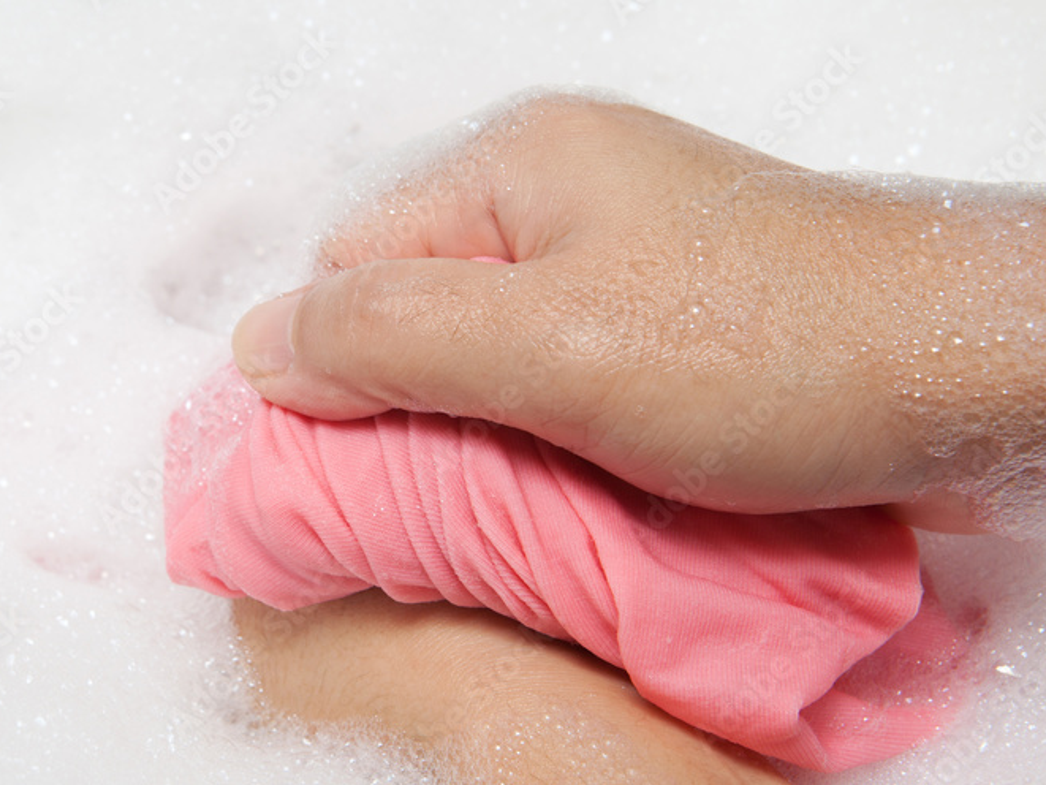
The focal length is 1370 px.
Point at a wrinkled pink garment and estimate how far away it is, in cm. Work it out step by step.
Location: (570, 568)
Edge pixels: (171, 455), (950, 670)
Size in the image = √((950 − 171)² + (670 − 455)²) = 808 px
Real size ≈ 16.5 cm
Depth = focal length × real size / size in the image = 1370 × 16.5 / 808 = 28.0 cm
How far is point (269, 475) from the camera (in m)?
0.290
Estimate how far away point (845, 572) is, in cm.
27.7
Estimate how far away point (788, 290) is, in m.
0.255
